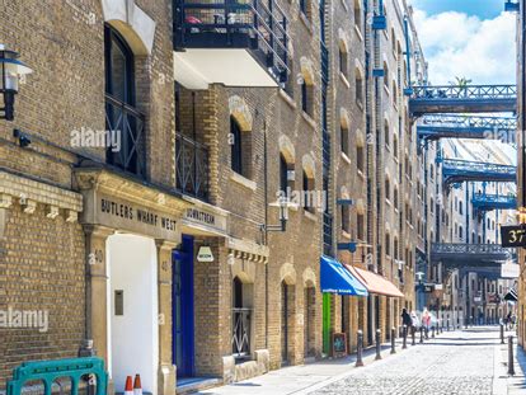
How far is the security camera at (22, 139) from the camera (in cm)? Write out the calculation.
Edges: (16, 128), (27, 147)
Actual size ≈ 19.2 cm
Size in pixels = √((27 - 16)² + (147 - 128)²) = 22 px
Focal length ≈ 1000 px
Depth = focal length × actual size / size in pixels = 1000 × 19.2 / 22 = 872.7 cm
